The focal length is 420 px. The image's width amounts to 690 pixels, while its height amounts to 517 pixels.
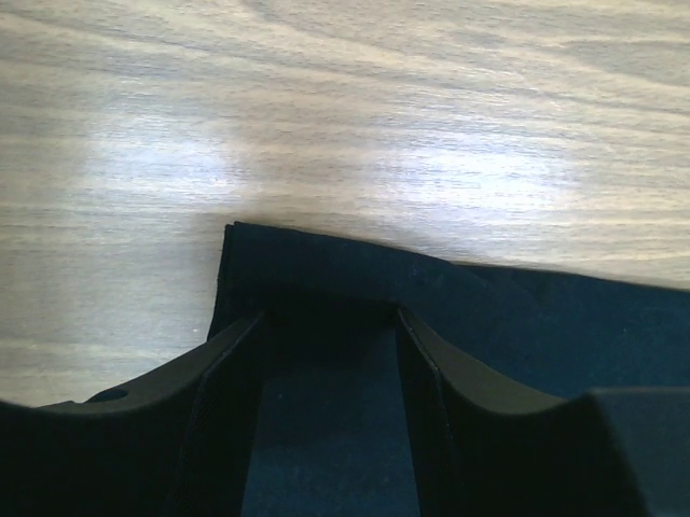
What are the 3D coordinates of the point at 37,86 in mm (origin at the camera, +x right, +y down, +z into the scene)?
(-96, -55, 128)

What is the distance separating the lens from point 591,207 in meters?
0.168

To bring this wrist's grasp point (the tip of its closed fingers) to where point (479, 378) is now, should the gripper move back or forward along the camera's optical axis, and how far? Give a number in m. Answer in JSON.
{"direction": "back", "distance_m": 0.066}

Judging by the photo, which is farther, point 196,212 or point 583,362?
point 583,362

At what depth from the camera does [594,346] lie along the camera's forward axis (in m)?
0.180

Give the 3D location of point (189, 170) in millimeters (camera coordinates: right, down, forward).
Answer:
(-53, -32, 141)

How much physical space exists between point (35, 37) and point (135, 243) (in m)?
0.067

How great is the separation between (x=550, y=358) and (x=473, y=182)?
8.2 centimetres

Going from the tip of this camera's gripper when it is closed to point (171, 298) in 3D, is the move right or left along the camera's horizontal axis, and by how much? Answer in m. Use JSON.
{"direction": "left", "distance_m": 0.057}

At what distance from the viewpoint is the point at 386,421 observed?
17.1 cm

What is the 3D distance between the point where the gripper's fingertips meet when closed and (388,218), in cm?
4.0

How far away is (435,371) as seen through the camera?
0.088 meters

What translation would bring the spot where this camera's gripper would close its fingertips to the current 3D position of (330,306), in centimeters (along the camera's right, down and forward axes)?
(-0.1, -0.1, 0.6)

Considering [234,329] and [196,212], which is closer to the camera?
[234,329]

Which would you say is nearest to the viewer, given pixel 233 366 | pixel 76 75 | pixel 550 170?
pixel 233 366

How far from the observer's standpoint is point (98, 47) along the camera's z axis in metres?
0.129

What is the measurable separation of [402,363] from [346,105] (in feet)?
0.289

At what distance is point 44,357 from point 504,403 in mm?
156

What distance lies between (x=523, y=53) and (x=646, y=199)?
0.080m

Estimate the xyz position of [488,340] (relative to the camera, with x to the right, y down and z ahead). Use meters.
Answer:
(0.057, 0.031, 0.170)

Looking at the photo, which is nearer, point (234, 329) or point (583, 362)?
point (234, 329)

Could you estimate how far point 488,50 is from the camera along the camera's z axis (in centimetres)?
14.7

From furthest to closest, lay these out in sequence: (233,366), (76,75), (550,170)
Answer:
(550,170), (76,75), (233,366)

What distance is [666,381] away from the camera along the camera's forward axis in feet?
0.626

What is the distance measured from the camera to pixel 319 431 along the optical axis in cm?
16.7

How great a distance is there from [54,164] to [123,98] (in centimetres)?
3.1

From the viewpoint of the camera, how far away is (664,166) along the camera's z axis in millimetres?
169
